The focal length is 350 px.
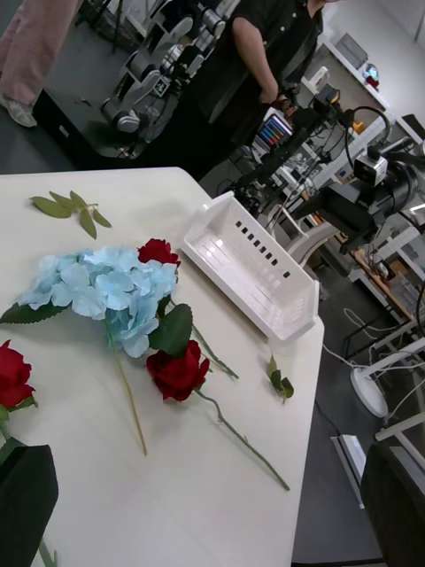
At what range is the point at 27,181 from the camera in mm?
606

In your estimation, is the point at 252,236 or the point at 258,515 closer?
the point at 258,515

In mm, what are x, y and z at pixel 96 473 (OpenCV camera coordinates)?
(-124, 208, 377)

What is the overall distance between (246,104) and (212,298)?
1.192m

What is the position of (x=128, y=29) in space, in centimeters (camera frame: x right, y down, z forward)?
(-120.5, -374.8, 505.9)

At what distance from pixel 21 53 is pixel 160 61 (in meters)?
0.783

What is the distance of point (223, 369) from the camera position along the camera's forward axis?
64.4 centimetres

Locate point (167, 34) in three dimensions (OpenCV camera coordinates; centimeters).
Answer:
(-25.3, -147.7, 203.1)

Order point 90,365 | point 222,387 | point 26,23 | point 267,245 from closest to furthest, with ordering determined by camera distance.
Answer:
point 90,365 → point 222,387 → point 267,245 → point 26,23

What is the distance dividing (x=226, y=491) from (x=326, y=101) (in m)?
1.127

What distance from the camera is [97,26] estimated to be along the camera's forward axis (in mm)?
4558

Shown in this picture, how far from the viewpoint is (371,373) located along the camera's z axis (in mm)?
3011

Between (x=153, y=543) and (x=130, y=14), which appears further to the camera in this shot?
(x=130, y=14)

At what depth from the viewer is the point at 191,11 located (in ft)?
6.574

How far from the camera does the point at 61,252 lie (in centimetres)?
55.3

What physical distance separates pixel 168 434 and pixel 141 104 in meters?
2.629

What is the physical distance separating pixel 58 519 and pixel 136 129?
2553mm

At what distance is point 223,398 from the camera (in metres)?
0.596

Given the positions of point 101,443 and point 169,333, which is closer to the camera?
point 101,443

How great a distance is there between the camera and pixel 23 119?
2.096 m

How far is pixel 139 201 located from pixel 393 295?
9.566ft

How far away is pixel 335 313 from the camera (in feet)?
12.117

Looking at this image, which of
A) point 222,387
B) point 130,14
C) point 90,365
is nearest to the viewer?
point 90,365
